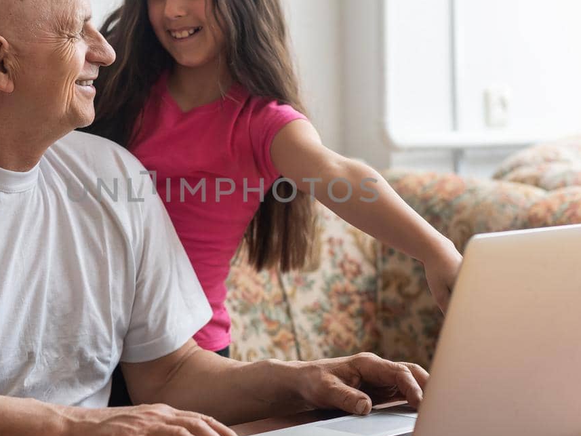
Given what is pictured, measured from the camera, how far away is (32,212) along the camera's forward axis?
1382mm

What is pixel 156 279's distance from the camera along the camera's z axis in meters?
1.45

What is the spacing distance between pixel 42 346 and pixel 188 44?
1.85 feet

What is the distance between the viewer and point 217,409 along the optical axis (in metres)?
1.34

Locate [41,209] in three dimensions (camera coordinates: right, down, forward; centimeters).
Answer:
(-32, -1, 140)

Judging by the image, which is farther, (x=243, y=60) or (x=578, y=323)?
(x=243, y=60)

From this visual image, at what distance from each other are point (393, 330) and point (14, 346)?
4.92ft

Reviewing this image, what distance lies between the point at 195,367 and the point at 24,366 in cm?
22

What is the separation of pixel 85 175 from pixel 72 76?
0.15 meters

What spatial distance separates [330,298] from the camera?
2.58m

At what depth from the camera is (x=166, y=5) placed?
1.67 metres

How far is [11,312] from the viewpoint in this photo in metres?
1.32

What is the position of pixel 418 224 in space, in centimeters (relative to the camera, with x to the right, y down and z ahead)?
(17, 1, 142)

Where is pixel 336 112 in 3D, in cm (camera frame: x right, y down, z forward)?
(14, -32, 331)

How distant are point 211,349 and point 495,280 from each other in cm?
91

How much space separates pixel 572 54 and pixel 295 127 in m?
2.36

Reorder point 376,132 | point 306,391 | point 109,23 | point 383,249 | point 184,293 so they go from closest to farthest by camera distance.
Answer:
point 306,391
point 184,293
point 109,23
point 383,249
point 376,132

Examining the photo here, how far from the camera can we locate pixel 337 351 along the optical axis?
259 cm

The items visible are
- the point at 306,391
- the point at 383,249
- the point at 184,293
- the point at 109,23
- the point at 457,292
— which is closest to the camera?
the point at 457,292

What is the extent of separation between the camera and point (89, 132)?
170cm

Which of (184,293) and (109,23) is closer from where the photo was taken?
(184,293)

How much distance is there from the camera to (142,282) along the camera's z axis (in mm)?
1442
